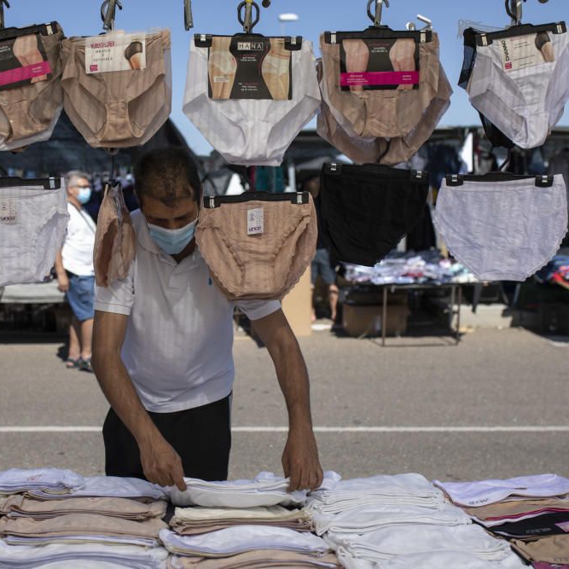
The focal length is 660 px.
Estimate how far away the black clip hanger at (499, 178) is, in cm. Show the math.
Endpoints: (444, 179), (553, 180)
True span ≈ 33.7 cm
Span in pixels = √((553 − 444)² + (180 − 179)²) = 109 px
Depth = focal length × true span / span in pixels = 660 × 33.7 / 109 = 204.1 cm
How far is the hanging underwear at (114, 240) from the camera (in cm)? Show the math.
Endpoints: (114, 180), (114, 283)
True span ≈ 30.8 cm
Span in pixels = 283 − 180 = 103 px
Depth = focal length × true span / span in pixels = 660 × 30.8 / 103 = 197.4 cm
